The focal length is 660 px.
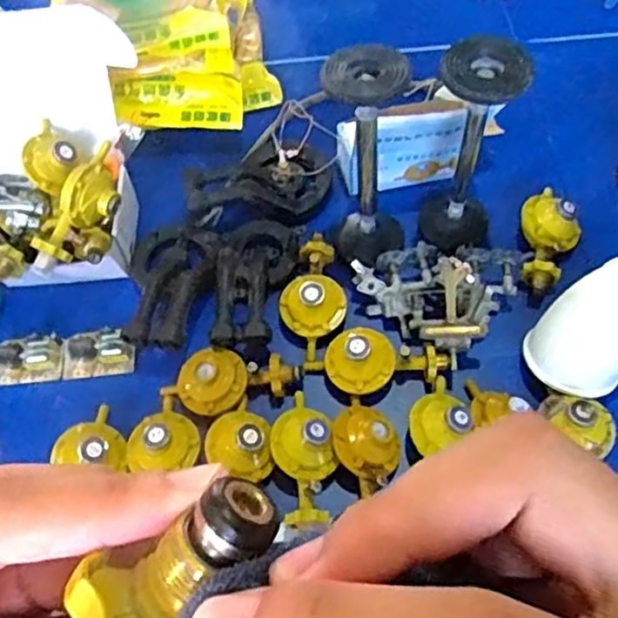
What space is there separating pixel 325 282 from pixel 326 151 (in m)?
0.230

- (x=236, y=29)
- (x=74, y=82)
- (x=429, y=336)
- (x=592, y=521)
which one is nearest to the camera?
(x=592, y=521)

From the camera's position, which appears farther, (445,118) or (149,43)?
(149,43)

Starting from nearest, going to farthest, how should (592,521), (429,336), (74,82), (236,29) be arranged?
(592,521)
(429,336)
(74,82)
(236,29)

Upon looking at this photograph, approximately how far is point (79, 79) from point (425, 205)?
495 mm

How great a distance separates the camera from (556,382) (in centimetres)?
75.9

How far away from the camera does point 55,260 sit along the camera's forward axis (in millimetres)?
800

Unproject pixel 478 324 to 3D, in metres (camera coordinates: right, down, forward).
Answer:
(0.198, 0.018, 0.772)

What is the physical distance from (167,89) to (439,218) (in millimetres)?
445

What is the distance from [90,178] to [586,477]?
761 mm

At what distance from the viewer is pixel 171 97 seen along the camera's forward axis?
984 mm

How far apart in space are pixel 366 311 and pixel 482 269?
159mm

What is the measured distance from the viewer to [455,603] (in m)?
0.106

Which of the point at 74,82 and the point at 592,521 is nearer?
the point at 592,521

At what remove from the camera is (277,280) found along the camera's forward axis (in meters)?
0.878

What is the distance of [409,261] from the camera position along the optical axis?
0.841 m

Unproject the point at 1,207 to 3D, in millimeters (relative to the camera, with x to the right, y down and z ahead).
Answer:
(-391, -129, 839)

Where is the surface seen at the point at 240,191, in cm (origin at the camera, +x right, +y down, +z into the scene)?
(-9.6, -16.6, 92.9)

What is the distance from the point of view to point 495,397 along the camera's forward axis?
0.746m

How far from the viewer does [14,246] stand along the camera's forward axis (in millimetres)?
807

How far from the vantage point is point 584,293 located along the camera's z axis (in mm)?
758

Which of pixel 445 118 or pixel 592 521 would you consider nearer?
pixel 592 521

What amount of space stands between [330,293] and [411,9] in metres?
0.644
